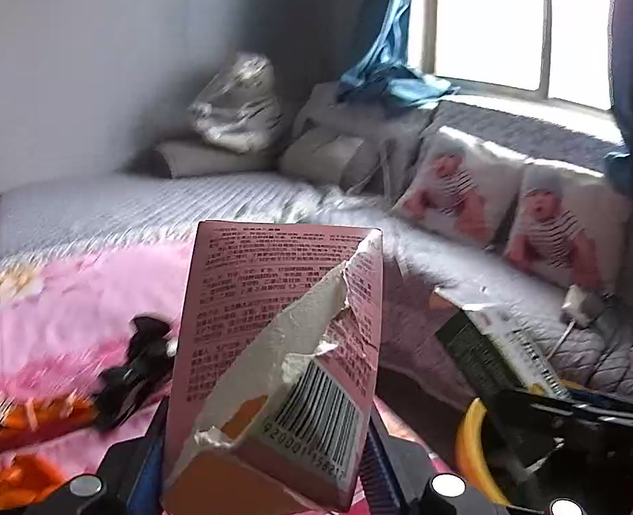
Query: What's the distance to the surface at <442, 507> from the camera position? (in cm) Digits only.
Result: 6.9
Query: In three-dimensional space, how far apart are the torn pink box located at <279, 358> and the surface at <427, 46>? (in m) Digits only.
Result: 2.358
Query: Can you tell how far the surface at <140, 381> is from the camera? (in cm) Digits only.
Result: 33.6
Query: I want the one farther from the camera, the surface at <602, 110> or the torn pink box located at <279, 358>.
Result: surface at <602, 110>
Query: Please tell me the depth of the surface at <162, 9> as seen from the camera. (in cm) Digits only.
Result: 168.2
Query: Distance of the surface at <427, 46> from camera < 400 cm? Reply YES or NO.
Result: YES
